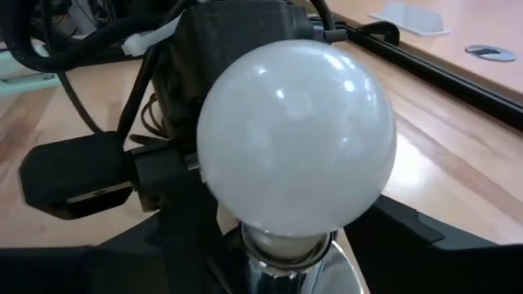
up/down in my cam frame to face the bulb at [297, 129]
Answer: Up
